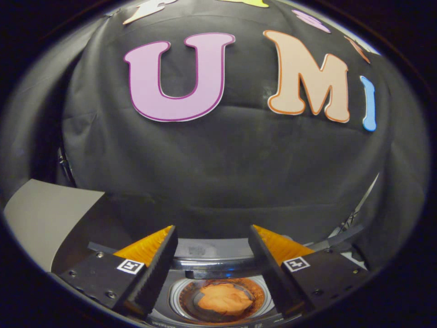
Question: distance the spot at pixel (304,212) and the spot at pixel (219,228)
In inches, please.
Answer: 11.7 in

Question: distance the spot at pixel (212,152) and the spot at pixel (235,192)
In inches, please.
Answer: 5.4 in

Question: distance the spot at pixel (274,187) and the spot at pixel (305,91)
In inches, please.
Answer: 11.1 in

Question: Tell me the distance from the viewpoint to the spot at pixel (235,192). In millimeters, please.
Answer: 380 mm

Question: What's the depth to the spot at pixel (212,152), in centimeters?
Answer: 33.2 cm

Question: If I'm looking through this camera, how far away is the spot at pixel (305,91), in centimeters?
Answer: 23.6 cm

